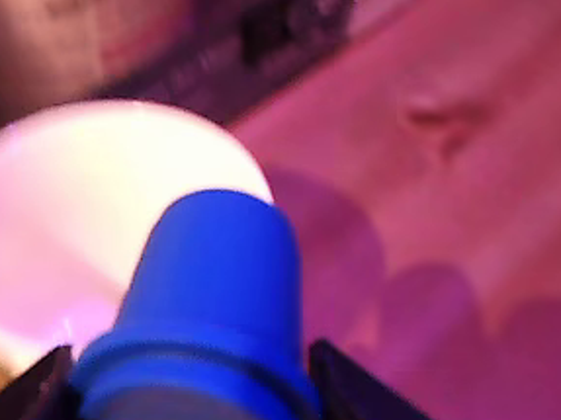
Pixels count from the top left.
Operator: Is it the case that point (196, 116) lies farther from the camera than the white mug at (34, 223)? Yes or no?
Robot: Yes
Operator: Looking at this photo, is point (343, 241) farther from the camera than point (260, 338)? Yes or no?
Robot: Yes
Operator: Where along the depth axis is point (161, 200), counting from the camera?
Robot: About 243 mm
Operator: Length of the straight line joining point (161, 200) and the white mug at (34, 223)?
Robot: About 35 mm
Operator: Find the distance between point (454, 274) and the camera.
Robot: About 304 mm
